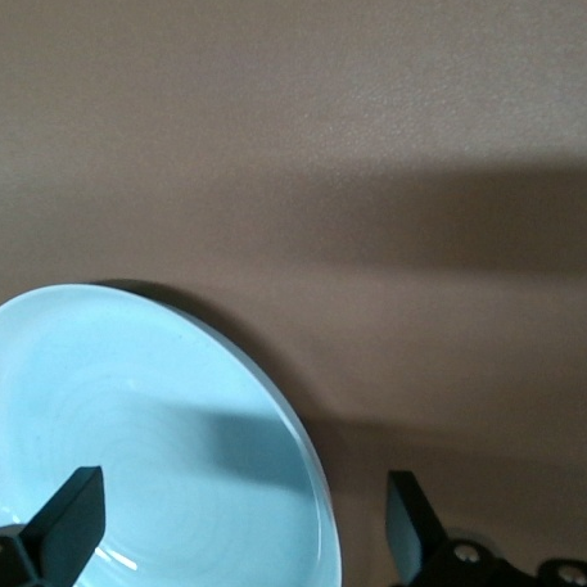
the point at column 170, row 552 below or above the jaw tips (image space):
below
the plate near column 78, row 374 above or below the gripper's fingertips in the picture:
above
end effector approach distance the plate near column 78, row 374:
0.04m
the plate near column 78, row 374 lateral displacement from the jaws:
0.07m left
